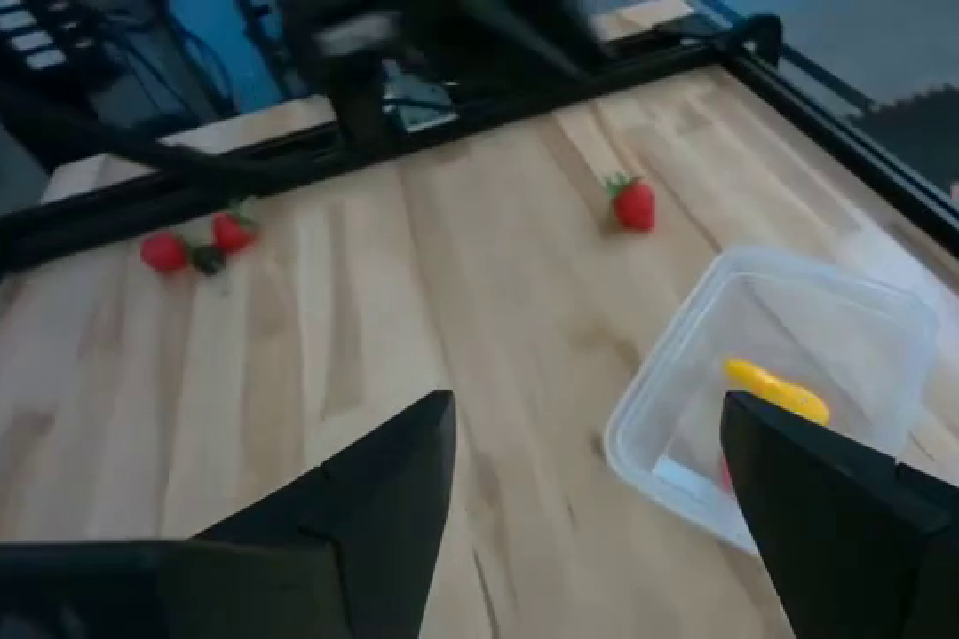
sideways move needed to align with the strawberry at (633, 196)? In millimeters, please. right 53 mm
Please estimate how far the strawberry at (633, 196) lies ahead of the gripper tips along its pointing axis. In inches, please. 13.8 in
